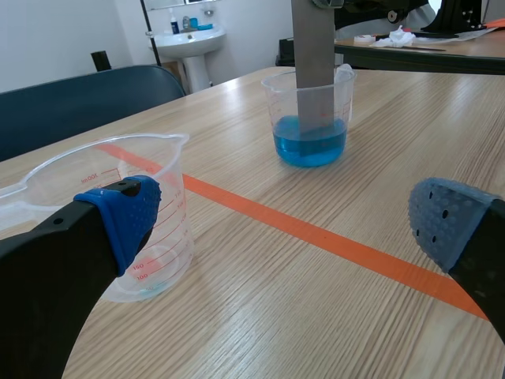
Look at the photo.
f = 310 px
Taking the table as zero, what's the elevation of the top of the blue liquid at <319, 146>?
Approx. 0.05m.
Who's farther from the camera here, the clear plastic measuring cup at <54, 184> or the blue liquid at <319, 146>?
The blue liquid.
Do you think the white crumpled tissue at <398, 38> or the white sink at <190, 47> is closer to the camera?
The white crumpled tissue.
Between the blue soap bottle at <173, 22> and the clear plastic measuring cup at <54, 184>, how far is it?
Approx. 2.30m.
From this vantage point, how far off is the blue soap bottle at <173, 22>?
Approx. 2.11m.
